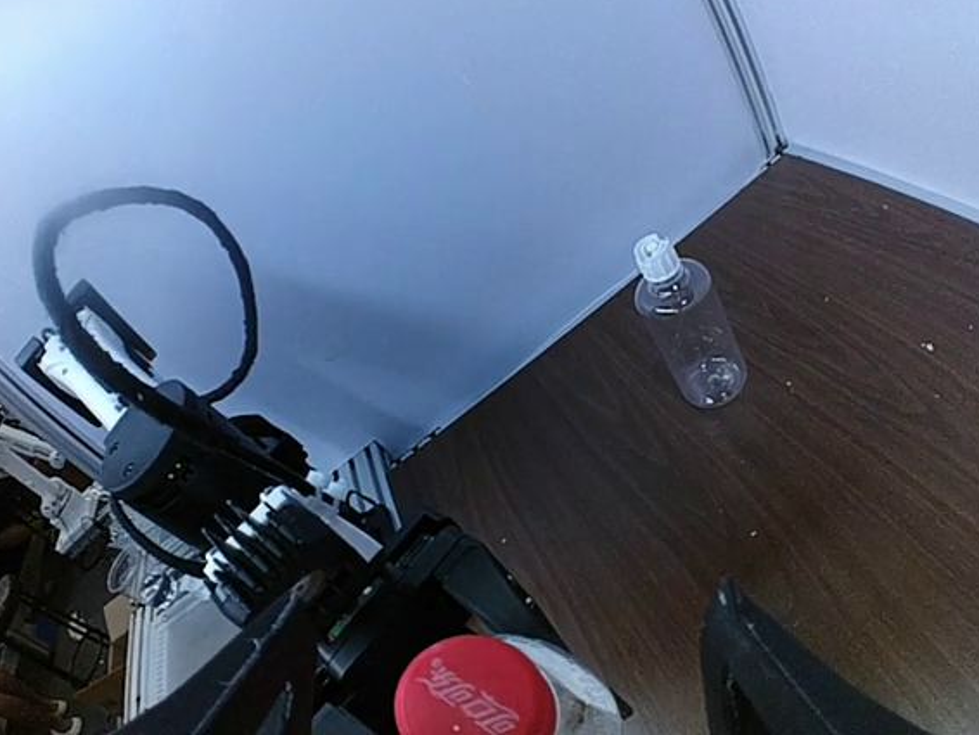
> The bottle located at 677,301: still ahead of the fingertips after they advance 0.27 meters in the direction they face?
Yes
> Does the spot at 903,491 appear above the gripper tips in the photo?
Yes.
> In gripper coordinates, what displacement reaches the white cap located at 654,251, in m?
In the end effector's own frame, reaching the white cap located at 654,251 takes a move of 0.117 meters to the right, 0.045 meters down and 0.367 meters forward.
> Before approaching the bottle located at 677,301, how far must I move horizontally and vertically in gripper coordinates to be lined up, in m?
The sideways and vertical offset from the gripper's axis to the bottle located at 677,301 is 0.140 meters to the right and 0.086 meters down.
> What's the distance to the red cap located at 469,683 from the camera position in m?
Somewhere near 0.093 meters.
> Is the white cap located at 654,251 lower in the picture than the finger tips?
No.
